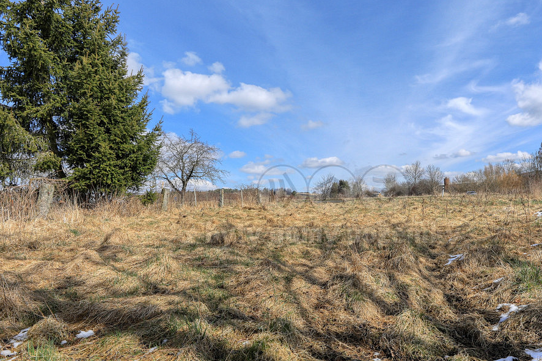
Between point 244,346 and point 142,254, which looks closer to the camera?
point 244,346

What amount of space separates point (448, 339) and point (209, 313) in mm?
2840

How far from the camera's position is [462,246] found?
5949mm

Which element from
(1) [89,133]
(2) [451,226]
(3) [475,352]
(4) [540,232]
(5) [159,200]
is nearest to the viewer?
(3) [475,352]

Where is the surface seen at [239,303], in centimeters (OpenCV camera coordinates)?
(-36, 169, 437)

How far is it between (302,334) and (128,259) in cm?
456

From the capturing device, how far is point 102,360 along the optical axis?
10.8 feet

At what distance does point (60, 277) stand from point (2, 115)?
10.2 m

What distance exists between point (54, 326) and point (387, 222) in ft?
29.4

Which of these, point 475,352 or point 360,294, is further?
point 360,294

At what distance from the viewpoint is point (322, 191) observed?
28.0m

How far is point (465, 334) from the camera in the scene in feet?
10.3

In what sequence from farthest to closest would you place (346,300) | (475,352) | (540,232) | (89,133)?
1. (89,133)
2. (540,232)
3. (346,300)
4. (475,352)

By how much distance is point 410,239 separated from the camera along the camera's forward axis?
722 centimetres

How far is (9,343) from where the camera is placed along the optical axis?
3.77 m

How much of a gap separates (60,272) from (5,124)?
10.0 meters

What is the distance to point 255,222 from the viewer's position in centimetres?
1184

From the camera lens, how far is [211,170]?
24.0 meters

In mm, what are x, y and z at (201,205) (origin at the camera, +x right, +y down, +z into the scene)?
(-3821, 1667, 20467)

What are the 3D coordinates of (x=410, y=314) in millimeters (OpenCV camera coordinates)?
(1696, 1622, 3500)

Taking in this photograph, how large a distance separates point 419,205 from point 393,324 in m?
13.6

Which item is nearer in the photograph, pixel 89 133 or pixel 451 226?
pixel 451 226

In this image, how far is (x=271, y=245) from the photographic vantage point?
756cm
